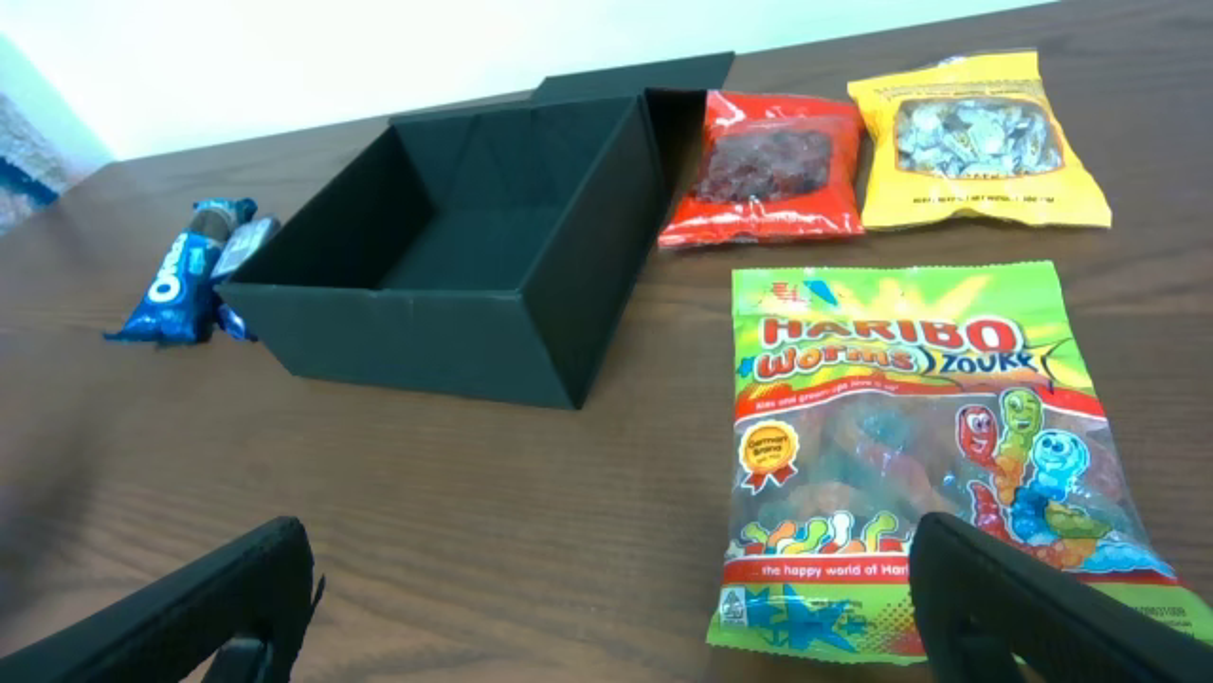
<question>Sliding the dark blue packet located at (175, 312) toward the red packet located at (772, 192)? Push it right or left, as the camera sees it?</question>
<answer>Right.</answer>
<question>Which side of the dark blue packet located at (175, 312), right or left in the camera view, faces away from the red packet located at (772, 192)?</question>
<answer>Left.</answer>
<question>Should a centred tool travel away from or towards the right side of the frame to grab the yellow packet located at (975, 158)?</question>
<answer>Towards.</answer>
